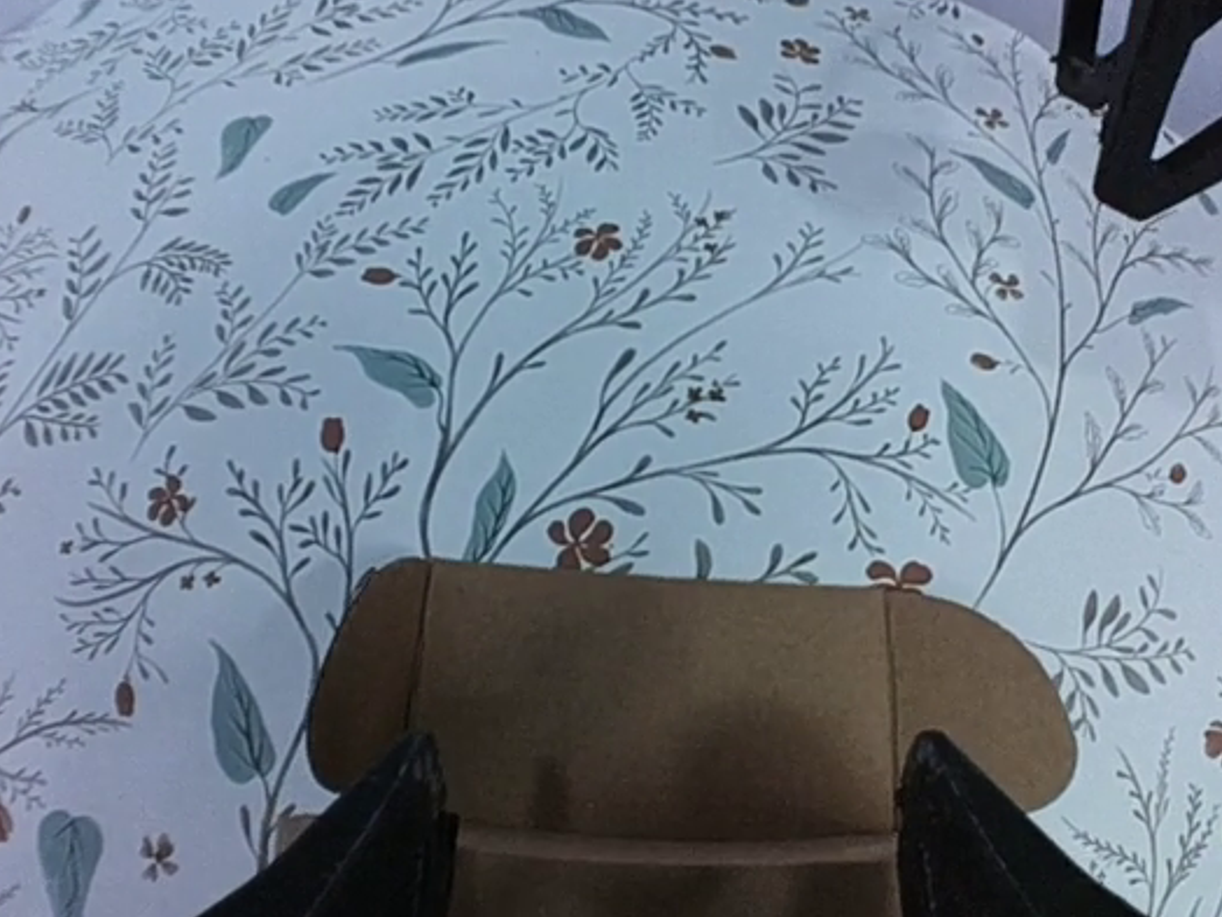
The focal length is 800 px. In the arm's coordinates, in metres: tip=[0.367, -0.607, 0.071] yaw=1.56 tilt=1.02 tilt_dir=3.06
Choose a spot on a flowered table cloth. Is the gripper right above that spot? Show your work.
Flowered table cloth: pixel (504, 199)
Spot straight below the gripper: (638, 798)
Offset right in the image ≈ -0.045 m
Offset up in the image ≈ 0.164 m
Image right, in the arm's axes = (cos(yaw), sin(yaw)) = (cos(1.56), sin(1.56)) = (0.011, 1.000)
Image up, in the arm's axes = (-sin(yaw), cos(yaw)) = (-1.000, 0.011)
Move = offset right · image right + offset up · image up = -0.045 · (0.011, 1.000) + 0.164 · (-1.000, 0.011) = (-0.164, -0.043) m
Target = tip + move = (0.367, -0.607) + (-0.164, -0.043) = (0.203, -0.650) m
Length of the move = √((-0.164)² + (-0.043)²) = 0.170 m
Lined up (within 0.02 m)? 0.170 ≥ 0.02, so no
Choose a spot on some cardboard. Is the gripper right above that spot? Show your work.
Cardboard: pixel (665, 747)
Spot straight below the gripper: (638, 798)
Offset right in the image ≈ 0.006 m
Offset up in the image ≈ 0.011 m
Image right, in the arm's axes = (cos(yaw), sin(yaw)) = (cos(1.56), sin(1.56)) = (0.011, 1.000)
Image up, in the arm's axes = (-sin(yaw), cos(yaw)) = (-1.000, 0.011)
Move = offset right · image right + offset up · image up = 0.006 · (0.011, 1.000) + 0.011 · (-1.000, 0.011) = (-0.011, 0.006) m
Target = tip + move = (0.367, -0.607) + (-0.011, 0.006) = (0.356, -0.601) m
Length of the move = √((-0.011)² + 0.006²) = 0.013 m
Lined up (within 0.02 m)? 0.013 < 0.02, so yes
